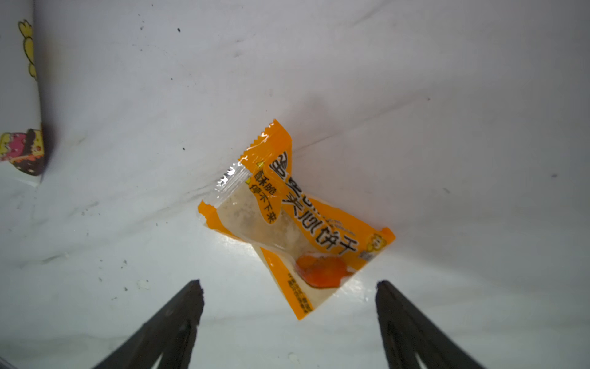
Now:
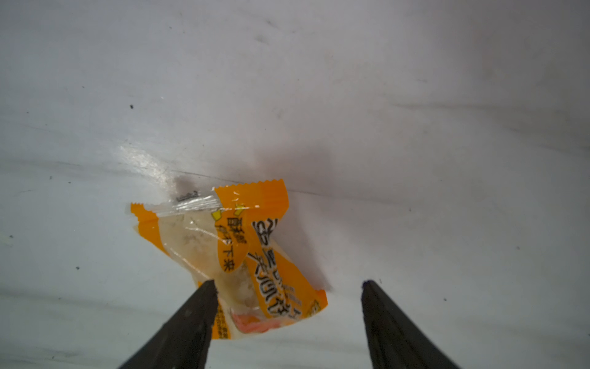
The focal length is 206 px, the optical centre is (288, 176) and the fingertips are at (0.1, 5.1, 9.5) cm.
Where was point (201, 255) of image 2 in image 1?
[249, 219]
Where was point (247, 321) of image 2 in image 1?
[306, 264]
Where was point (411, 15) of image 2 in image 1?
out of view
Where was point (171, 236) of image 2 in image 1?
[226, 216]
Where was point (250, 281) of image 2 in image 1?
[293, 223]
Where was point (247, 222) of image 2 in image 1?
[266, 168]
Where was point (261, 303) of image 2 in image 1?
[308, 238]
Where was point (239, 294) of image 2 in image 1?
[288, 239]
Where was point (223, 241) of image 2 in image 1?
[261, 201]
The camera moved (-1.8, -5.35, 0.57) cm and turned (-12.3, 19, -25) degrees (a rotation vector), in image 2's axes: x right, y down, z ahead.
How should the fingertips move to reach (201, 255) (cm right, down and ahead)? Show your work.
In image 1: (249, 219)
Lens distortion: small
Corrected for the turn = (249, 219) rotated by (12.3, -19, 25) degrees = (166, 139)
Shift in y = 139 - 255 = -116 px
Pixels from centre = 139 - 176 = -37 px
Depth = (focal length × move down - pixels from centre × move ahead) / shift = (206 × (-5.35) - (-37) × 0.57) / (-116) = (-1102.1 - (-21.09)) / (-116) = -1081.01 / (-116) = 9.3 cm
Right of the camera ≈ -3.9 cm
Down from the camera ≈ 3.3 cm
Offset = (right, down, depth) - fingertips = (-3.9, 3.3, 9.3) - (0.1, 5.1, 9.5) = (-4.0, -1.8, -0.2) cm
Between the fingers? maybe
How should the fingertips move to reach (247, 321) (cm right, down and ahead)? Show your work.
In image 1: (306, 264)
Lens distortion: small
Corrected for the turn = (306, 264) rotated by (12.3, -19, 25) degrees = (210, 204)
Shift in y = 204 - 321 = -117 px
Pixels from centre = 204 - 176 = 28 px
Depth = (focal length × move down - pixels from centre × move ahead) / shift = (206 × (-5.35) - 28 × 0.57) / (-117) = (-1102.1 - 15.96) / (-117) = -1118.06 / (-117) = 9.6 cm
Right of the camera ≈ -1.9 cm
Down from the camera ≈ 6.2 cm
Offset = (right, down, depth) - fingertips = (-1.9, 6.2, 9.6) - (0.1, 5.1, 9.5) = (-2.0, 1.1, 0.1) cm
Between the fingers? maybe
